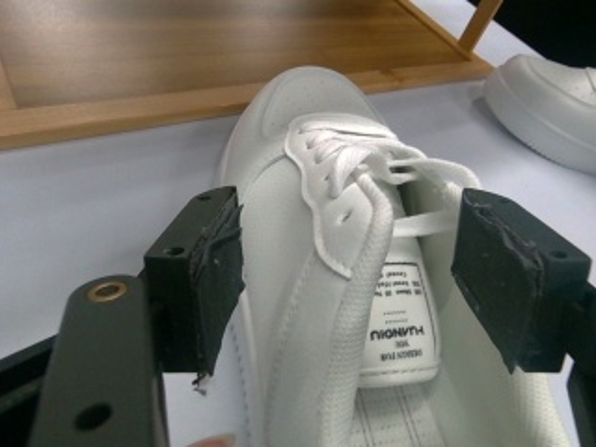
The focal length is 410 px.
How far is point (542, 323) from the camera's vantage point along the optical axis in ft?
0.246

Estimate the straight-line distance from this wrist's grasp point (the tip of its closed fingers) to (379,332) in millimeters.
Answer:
52

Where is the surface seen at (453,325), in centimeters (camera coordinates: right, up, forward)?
(6.0, -3.9, 15.3)

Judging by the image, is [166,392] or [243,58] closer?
[166,392]

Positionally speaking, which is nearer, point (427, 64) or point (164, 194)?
point (164, 194)

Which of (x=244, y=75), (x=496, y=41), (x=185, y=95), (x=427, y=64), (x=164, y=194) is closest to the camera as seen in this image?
(x=164, y=194)

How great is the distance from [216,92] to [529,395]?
0.855 ft

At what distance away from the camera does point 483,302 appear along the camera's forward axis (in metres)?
0.092

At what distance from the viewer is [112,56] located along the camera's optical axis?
0.290 meters

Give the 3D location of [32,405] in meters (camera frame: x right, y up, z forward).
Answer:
(-0.043, -0.029, 0.068)

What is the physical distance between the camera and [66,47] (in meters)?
0.283

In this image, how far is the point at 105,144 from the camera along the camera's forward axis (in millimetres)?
243

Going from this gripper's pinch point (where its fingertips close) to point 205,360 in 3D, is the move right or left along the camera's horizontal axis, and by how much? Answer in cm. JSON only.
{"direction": "left", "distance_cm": 3.5}

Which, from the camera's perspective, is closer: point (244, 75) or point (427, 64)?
point (244, 75)

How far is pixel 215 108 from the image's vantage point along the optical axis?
28.0cm

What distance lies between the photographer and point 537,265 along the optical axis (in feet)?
0.243

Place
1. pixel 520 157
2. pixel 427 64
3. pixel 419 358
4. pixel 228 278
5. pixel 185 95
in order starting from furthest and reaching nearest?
pixel 427 64 > pixel 520 157 > pixel 185 95 > pixel 419 358 > pixel 228 278

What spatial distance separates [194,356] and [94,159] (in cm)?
19.1

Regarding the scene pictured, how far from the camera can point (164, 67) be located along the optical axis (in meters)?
0.297

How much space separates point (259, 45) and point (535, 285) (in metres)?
0.332

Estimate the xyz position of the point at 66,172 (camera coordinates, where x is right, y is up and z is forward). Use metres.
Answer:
(-0.124, 0.027, 0.224)

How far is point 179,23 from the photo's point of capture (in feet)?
1.117

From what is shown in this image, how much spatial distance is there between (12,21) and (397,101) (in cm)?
29.4

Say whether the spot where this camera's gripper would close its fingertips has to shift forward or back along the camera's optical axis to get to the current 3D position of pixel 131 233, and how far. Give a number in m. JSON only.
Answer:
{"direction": "forward", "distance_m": 0.100}

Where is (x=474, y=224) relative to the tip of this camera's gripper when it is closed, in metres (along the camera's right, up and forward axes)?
(0.025, 0.002, -0.017)

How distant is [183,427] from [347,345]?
0.313 ft

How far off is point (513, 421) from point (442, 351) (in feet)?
0.139
